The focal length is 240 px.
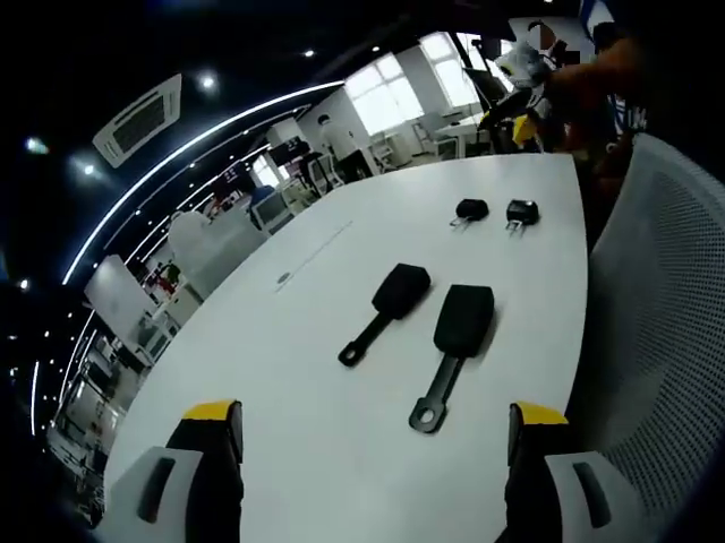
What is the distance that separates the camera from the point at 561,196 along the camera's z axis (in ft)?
1.054

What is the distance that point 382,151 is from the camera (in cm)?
388.3

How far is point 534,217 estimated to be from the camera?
30.7cm

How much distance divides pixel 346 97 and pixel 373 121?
97.2 cm

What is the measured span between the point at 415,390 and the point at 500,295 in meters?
0.143

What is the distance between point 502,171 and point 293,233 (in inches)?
27.42

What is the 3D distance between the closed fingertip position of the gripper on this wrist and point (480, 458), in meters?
0.113

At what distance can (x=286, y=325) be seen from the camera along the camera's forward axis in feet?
1.304

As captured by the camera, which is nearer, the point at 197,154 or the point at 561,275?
the point at 561,275

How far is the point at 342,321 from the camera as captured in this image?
13.33 inches

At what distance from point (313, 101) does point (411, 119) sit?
276.5cm

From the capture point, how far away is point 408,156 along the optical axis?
13.357 feet

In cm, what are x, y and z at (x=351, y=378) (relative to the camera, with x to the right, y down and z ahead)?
(-2.5, 10.1, 25.9)

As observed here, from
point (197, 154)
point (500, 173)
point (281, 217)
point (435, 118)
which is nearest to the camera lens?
point (500, 173)

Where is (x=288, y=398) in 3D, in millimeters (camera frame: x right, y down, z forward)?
(-110, 141, 272)

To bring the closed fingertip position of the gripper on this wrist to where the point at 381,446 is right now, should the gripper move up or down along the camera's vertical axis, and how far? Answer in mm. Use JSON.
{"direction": "down", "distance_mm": 84}

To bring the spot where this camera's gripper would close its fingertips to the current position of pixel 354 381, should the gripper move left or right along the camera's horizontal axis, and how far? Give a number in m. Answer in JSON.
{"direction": "left", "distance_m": 0.026}

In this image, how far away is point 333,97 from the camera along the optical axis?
170.78 inches

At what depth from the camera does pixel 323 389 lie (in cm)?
26.3

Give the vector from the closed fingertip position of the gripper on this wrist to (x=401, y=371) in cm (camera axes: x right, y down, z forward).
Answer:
(2.5, 2.7, 12.3)

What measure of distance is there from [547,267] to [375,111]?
541.0 cm

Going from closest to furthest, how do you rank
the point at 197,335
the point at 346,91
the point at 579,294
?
the point at 579,294 → the point at 197,335 → the point at 346,91

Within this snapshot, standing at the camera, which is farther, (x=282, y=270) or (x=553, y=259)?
(x=282, y=270)

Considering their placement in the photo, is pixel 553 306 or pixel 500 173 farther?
pixel 500 173

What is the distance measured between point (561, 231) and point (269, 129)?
673.5 cm

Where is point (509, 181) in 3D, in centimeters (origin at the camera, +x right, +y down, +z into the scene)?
(30.3, -24.1, 43.8)

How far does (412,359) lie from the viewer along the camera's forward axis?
0.244 m
